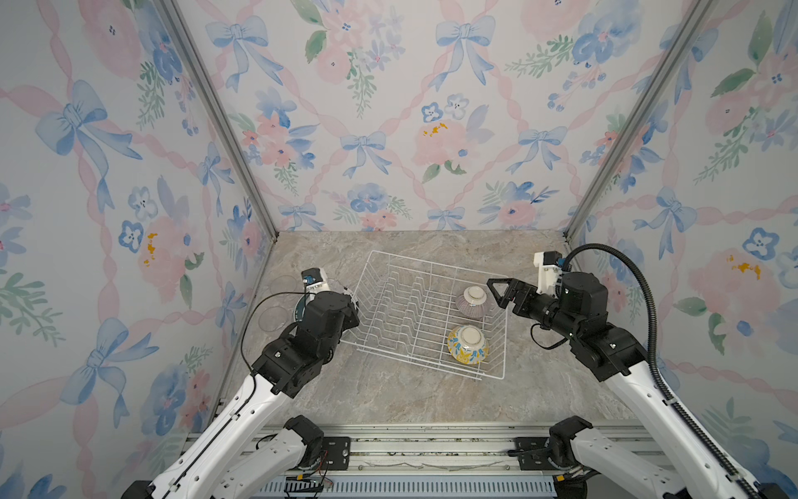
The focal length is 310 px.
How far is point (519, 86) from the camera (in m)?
0.847
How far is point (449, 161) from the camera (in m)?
1.030
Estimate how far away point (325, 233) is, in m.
1.229
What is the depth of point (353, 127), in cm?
93.5
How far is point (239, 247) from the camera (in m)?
1.037
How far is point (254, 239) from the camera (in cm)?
114.1
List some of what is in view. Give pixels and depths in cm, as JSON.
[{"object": "yellow blue patterned bowl", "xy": [468, 344], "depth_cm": 85.5}]
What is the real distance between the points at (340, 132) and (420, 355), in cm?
71.3
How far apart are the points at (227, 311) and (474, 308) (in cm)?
75.7
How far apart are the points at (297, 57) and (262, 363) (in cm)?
75.5
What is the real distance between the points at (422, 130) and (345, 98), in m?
0.239
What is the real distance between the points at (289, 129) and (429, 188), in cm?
48.8
